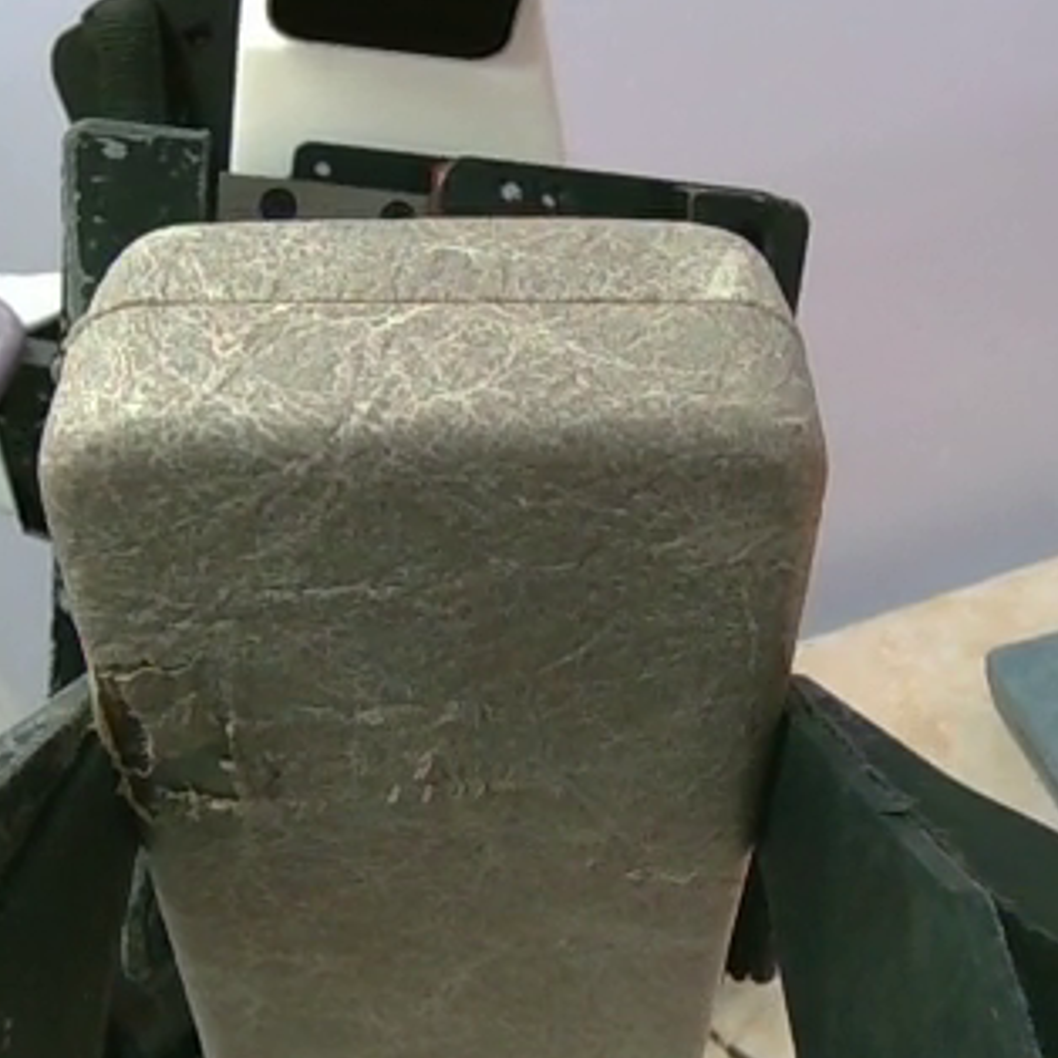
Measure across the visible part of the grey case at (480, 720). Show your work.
Actual size ≈ 6.2 cm
Endpoints: (103, 726), (777, 716)
Size in pixels = √((777 − 103)² + (726 − 716)²) = 674 px
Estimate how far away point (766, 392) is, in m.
0.106
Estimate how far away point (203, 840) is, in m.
0.132
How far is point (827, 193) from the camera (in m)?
0.797
